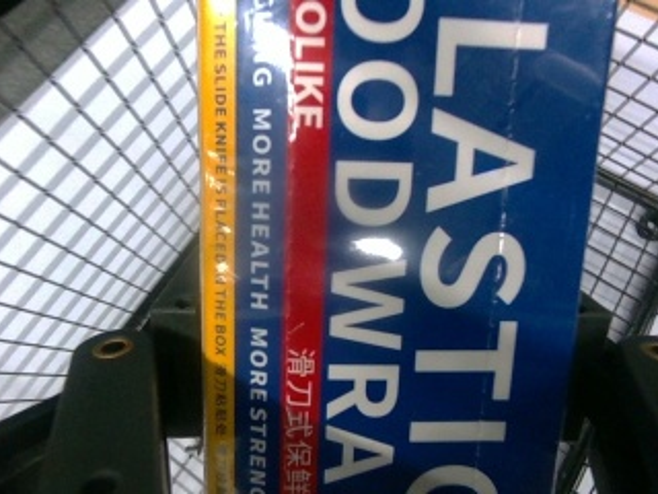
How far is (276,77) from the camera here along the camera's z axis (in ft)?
0.161

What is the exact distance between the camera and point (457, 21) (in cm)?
4.9

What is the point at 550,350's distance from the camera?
0.186 ft

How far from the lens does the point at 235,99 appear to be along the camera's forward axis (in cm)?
4.9

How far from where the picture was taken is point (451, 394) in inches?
2.23

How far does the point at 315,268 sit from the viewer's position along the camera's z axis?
53 millimetres

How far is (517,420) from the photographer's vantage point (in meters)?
0.058

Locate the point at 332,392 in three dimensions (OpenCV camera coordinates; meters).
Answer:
(0.000, 0.018, 0.056)

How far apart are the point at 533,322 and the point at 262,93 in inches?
1.66

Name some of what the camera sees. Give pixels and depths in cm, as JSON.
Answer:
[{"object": "wrap box", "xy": [412, 248], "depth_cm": 5.3}]

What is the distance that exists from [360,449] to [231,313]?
0.024 meters

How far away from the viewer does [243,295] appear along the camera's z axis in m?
0.053

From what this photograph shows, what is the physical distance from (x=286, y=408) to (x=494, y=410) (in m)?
0.026

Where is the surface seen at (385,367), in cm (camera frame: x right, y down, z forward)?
(0.7, 1.5, 5.6)
